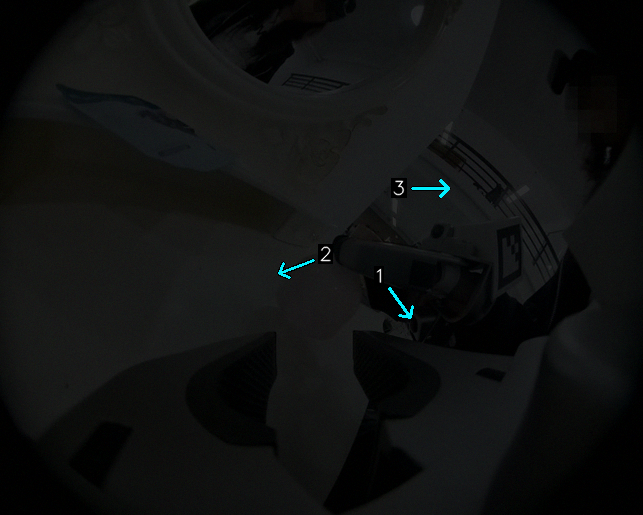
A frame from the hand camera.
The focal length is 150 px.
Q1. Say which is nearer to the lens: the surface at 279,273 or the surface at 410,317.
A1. the surface at 410,317

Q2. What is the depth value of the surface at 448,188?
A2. 78.6 inches

